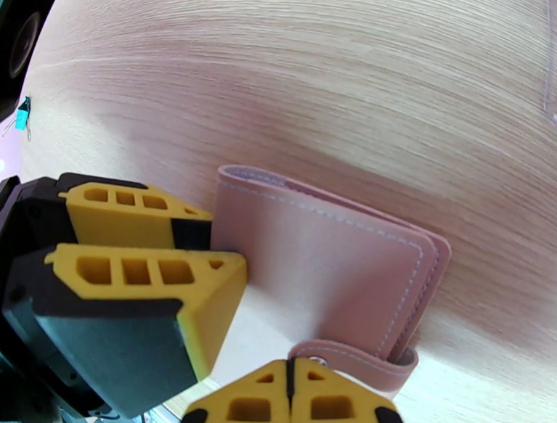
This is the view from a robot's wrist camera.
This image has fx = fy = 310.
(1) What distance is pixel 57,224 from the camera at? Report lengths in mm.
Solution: 83 mm
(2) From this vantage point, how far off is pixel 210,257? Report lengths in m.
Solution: 0.091 m
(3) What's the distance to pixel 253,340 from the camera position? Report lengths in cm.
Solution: 11.3 cm
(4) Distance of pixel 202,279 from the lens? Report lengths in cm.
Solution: 8.0 cm
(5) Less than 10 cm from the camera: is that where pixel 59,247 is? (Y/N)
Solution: Y
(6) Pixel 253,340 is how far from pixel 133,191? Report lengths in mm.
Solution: 74 mm
